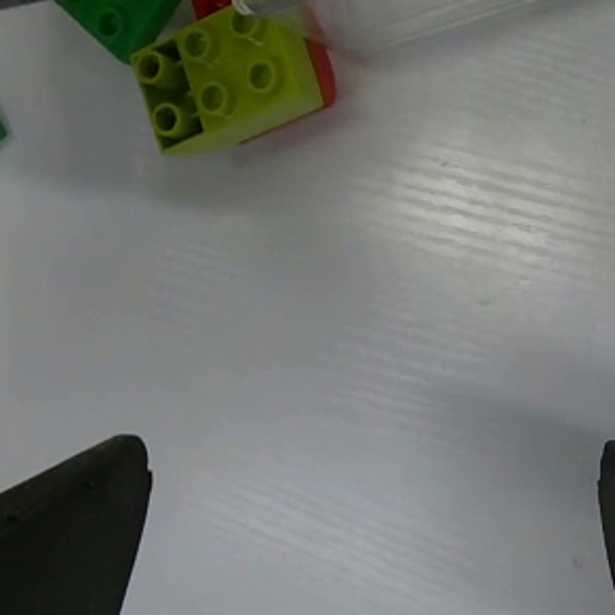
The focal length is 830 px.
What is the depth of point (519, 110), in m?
0.249
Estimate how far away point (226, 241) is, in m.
0.283
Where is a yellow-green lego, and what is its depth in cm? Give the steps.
Location: (230, 78)
Opposite edges: (148, 110), (306, 46)
Apparent size = sqrt((306 - 148)**2 + (110 - 46)**2) = 170 px
True size ~ 5.1 cm
Depth = focal length * true size / apparent size = 830 * 5.1 / 170 = 24.9 cm
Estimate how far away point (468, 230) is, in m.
0.258
